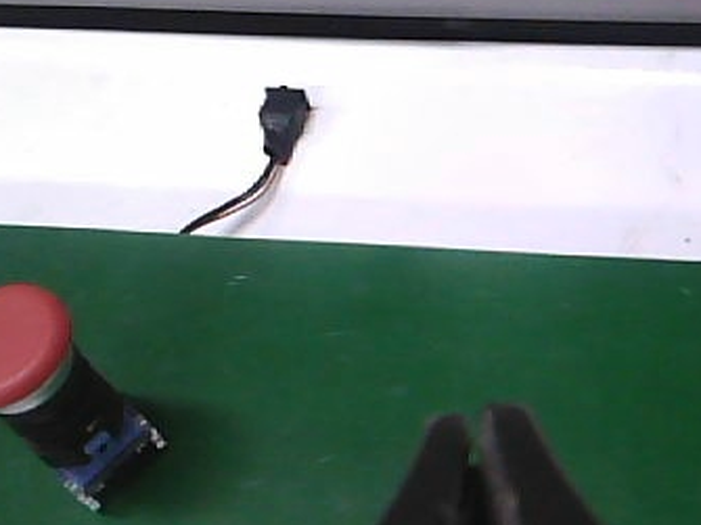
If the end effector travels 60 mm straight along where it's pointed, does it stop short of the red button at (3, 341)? yes
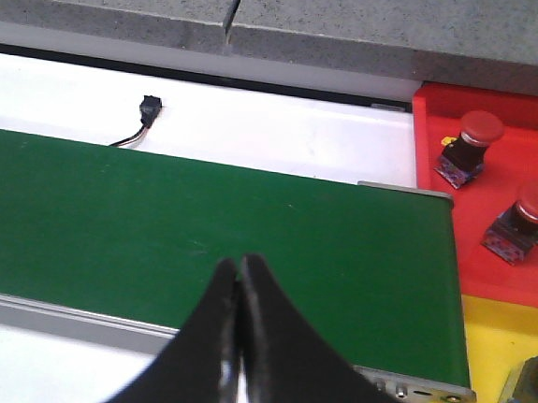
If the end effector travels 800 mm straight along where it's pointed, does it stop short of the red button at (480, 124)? no
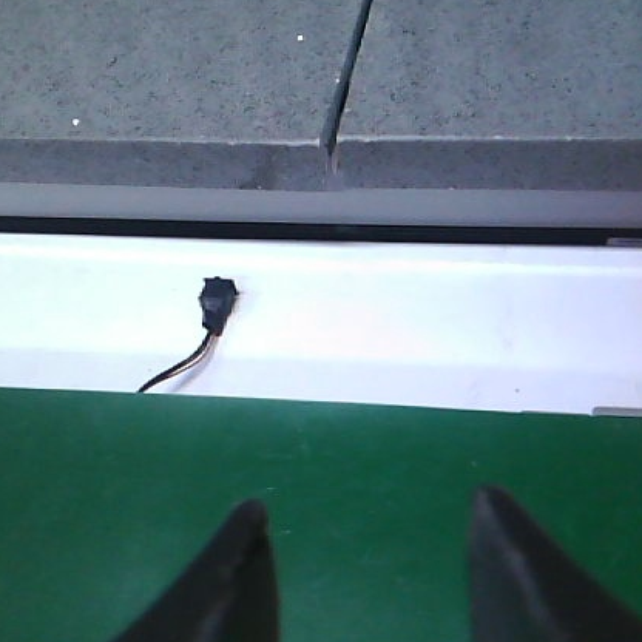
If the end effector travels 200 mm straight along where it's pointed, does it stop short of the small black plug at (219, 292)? yes
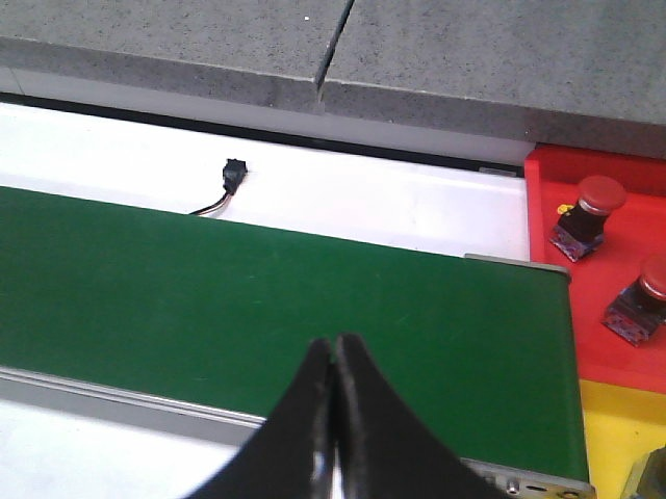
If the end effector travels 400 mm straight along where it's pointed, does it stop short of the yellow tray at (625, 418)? no
